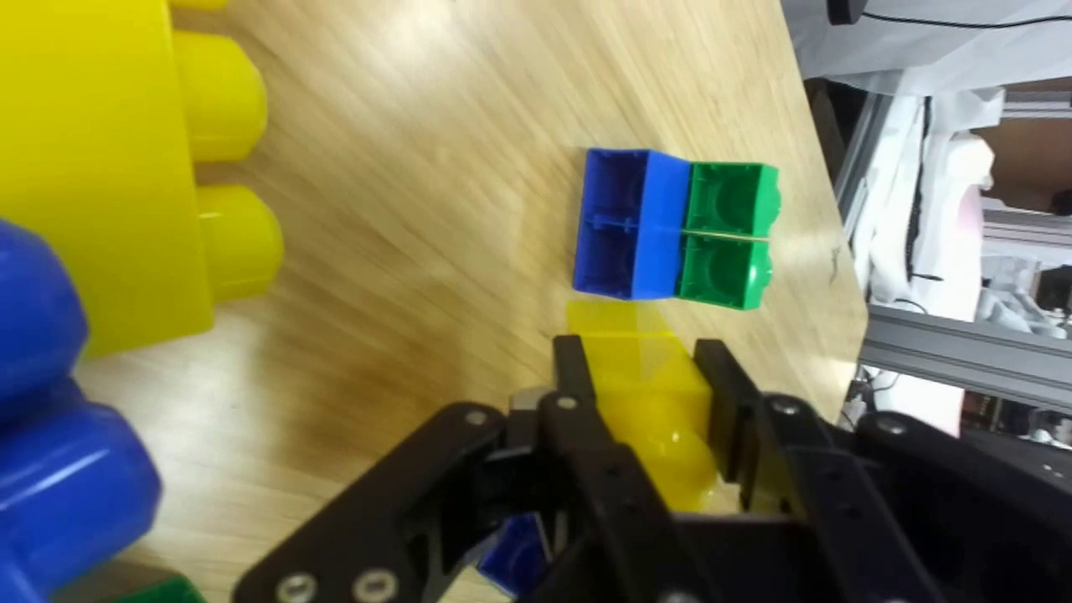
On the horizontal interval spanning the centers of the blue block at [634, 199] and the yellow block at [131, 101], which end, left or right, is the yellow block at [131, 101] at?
Left.

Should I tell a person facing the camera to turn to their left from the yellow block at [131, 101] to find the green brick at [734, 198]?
Yes.

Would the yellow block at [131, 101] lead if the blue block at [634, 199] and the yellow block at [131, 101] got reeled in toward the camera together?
Yes.

